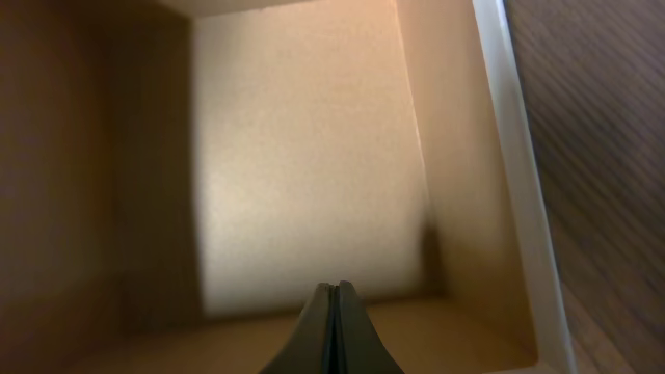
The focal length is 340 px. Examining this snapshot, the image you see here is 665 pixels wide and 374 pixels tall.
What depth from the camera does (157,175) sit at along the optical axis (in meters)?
0.191

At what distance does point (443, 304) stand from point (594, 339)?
0.282ft

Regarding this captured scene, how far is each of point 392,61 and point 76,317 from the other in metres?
0.208

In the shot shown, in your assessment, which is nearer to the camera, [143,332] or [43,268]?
[43,268]

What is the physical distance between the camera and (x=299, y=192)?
0.617 ft

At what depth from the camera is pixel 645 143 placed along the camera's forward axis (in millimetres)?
187

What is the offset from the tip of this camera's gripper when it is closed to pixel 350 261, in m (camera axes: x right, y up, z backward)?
(0.012, -0.006, -0.088)

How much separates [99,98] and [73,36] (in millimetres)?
32

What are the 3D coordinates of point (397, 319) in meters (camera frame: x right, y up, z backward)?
(0.033, -0.065, -0.163)

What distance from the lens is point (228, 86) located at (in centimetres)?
19.6

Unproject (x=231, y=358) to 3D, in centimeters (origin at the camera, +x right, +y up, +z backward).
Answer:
(-4.3, -7.7, -14.8)

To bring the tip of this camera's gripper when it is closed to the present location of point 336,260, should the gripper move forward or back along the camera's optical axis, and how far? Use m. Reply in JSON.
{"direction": "forward", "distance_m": 0.088}

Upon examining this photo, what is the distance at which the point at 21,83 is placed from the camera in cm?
14.9

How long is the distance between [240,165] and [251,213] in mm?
28

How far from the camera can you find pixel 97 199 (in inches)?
6.98

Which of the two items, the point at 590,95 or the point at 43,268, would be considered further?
the point at 590,95

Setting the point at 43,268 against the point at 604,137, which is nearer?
the point at 43,268

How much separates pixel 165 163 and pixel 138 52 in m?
0.070

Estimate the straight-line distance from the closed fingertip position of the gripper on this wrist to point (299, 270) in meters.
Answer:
0.091

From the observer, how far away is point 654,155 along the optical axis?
0.610 ft

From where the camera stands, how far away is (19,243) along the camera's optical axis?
135 millimetres

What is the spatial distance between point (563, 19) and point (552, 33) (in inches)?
0.45

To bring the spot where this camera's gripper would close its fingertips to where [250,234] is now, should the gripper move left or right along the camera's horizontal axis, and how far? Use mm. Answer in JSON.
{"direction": "left", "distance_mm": 43}

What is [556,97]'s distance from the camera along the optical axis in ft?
0.629

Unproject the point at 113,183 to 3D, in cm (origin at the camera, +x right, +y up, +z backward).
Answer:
(-12.2, 0.1, -19.0)
